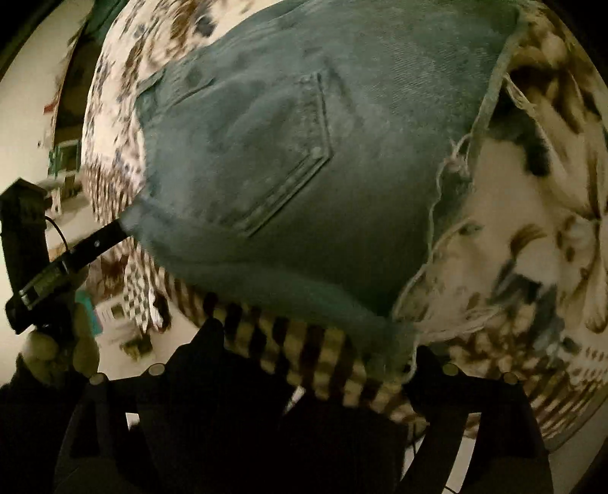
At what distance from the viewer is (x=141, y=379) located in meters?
0.057
